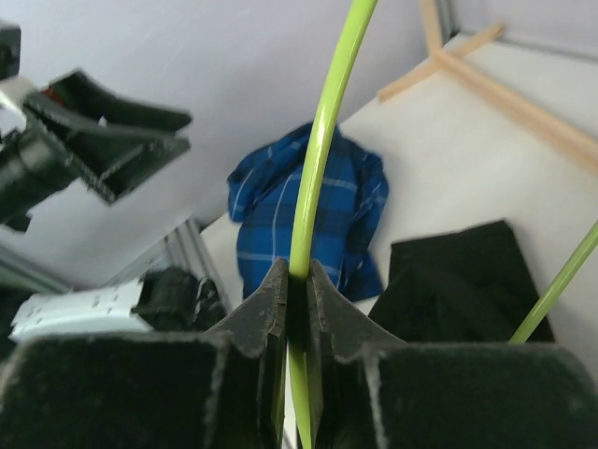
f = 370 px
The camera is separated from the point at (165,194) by 76.9 centimeters.
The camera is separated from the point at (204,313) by 53.1 centimeters.
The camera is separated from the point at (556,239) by 43.6 centimeters.
